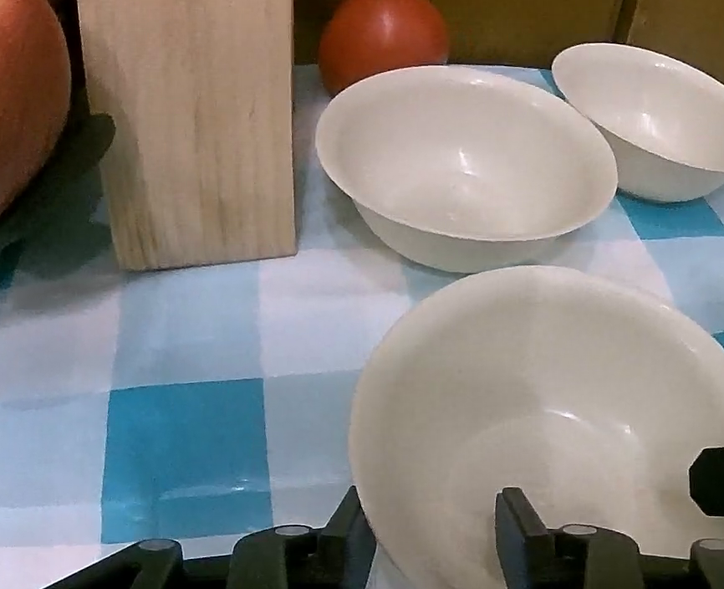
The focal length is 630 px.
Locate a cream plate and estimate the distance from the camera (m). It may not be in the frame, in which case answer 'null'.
(559, 412), 0.183 m
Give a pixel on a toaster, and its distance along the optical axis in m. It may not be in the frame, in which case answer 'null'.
null
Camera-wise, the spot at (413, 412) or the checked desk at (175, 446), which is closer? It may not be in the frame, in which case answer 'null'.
The spot at (413, 412), it seems.
